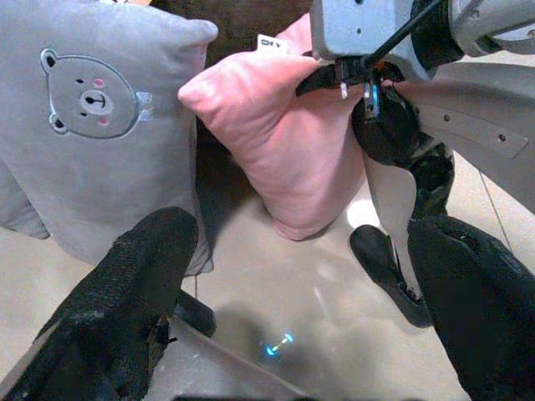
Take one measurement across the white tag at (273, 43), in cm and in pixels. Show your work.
Real span ≈ 2.8 cm
Opposite edges: (257, 43), (287, 44)
Span in the image = √((287 − 257)² + (44 − 43)²) = 30 px
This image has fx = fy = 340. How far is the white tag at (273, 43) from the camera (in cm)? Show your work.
Distance = focal length × real span / span in the image = 340 × 2.8 / 30 = 31.7 cm
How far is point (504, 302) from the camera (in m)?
0.066
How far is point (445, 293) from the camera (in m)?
0.085
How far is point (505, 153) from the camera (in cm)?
24.9
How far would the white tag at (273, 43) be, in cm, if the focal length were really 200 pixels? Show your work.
Distance = focal length × real span / span in the image = 200 × 2.8 / 30 = 18.7 cm
